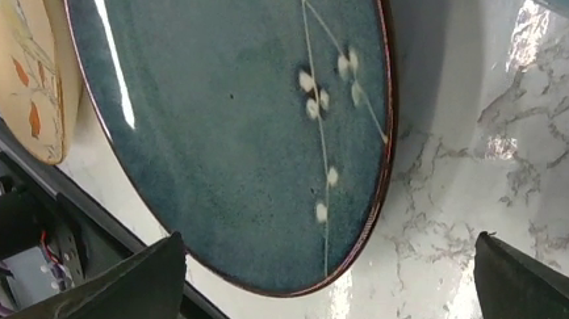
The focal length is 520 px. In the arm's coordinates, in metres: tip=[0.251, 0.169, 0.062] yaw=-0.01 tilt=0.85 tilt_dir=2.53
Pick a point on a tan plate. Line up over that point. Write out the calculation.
Tan plate: pixel (5, 1)
Going straight down, the gripper lands at: (374, 222)
Error right in the image ≈ -0.362 m
Error up in the image ≈ 0.045 m
Image right, in the arm's axes = (cos(yaw), sin(yaw)) = (cos(-0.01), sin(-0.01)) = (1.000, -0.010)
Image up, in the arm's axes = (-sin(yaw), cos(yaw)) = (0.010, 1.000)
Move = error right × image right + error up × image up = -0.362 × (1.000, -0.010) + 0.045 × (0.010, 1.000) = (-0.362, 0.049) m
Goal = tip + move = (0.251, 0.169) + (-0.362, 0.049) = (-0.111, 0.218) m
Length of the move = √((-0.362)² + 0.049²) = 0.365 m
Lined up before the move (within 0.02 m)? 0.365 ≥ 0.02, so no
